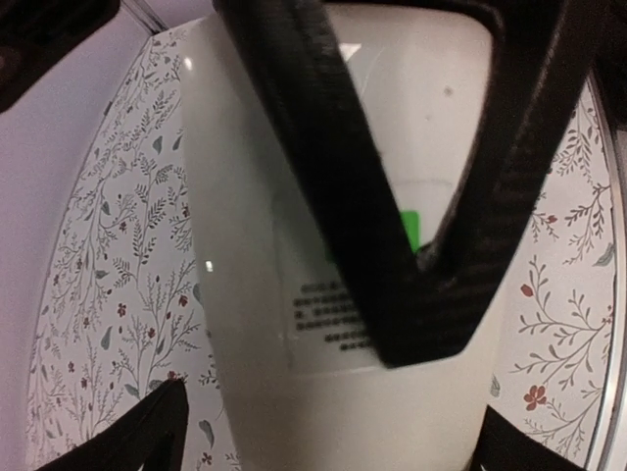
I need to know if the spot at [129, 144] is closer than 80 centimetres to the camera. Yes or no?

yes

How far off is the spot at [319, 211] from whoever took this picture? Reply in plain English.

Roughly 4.0 centimetres from the viewpoint.

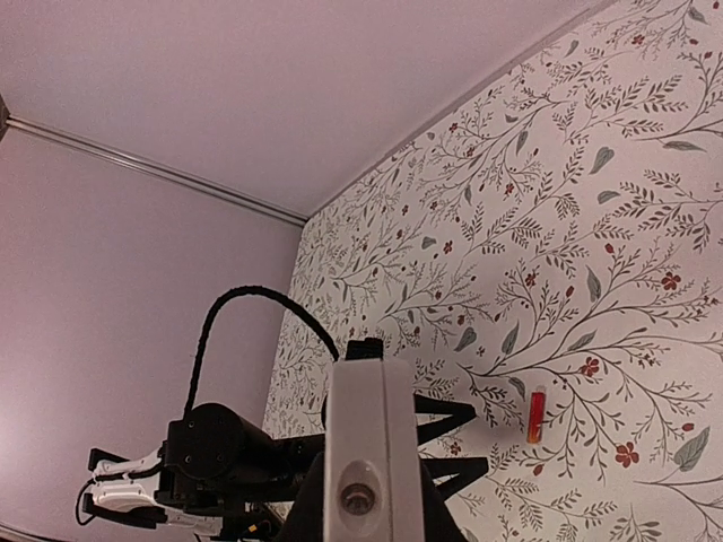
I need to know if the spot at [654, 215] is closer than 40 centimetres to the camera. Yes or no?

yes

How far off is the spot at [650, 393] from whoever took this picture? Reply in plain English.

Roughly 20.6 centimetres from the viewpoint.

